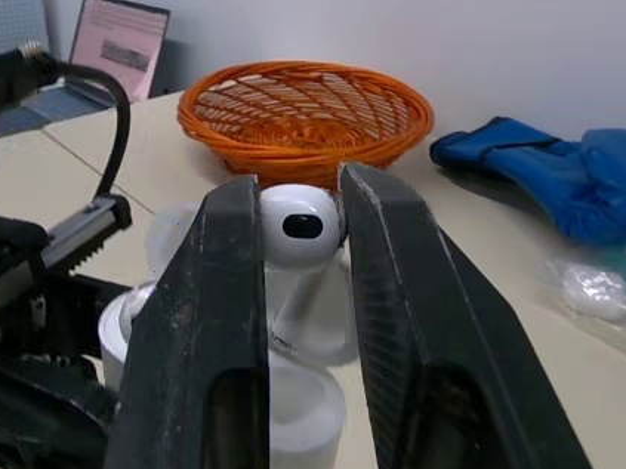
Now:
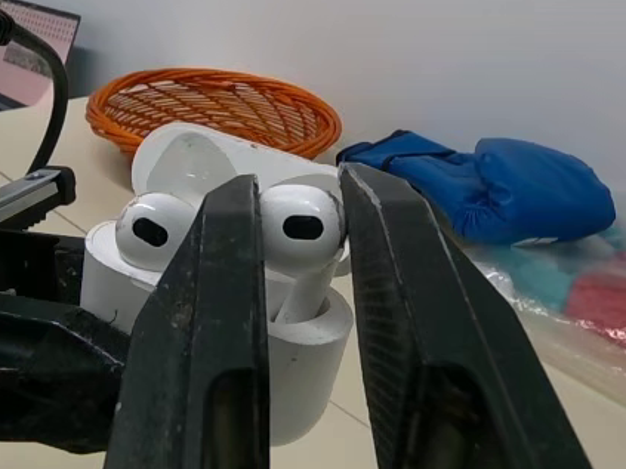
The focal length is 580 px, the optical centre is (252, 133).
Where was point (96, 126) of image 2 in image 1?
[187, 128]
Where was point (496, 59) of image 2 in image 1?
[605, 40]
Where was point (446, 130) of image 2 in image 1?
[549, 117]
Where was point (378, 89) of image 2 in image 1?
[472, 75]
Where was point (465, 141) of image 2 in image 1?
[571, 128]
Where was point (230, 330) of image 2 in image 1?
on the gripper
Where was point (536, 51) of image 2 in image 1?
out of view
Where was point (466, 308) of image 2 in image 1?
on the gripper
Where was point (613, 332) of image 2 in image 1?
out of view
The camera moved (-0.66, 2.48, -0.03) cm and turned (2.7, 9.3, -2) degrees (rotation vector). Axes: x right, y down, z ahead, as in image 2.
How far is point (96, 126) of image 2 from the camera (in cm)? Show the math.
Same point in image 1: (187, 128)
Lens distortion: small
With the camera's turn undone = (187, 128) rotated by (-2.7, -9.3, 2) degrees = (89, 152)
Shift in y = 152 - 126 = 26 px
Pixels from centre = 152 - 133 = 19 px
Depth = (focal length * move down - pixels from centre * move ahead) / shift = (580 * 2.48 - 19 * (-0.03)) / 26 = (1438.4 - (-0.57)) / 26 = 1438.97 / 26 = 55.3 cm
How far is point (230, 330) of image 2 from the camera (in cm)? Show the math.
Same point in image 1: it moves with the camera, so can't triangulate
Estimated depth ~ 6.2 cm
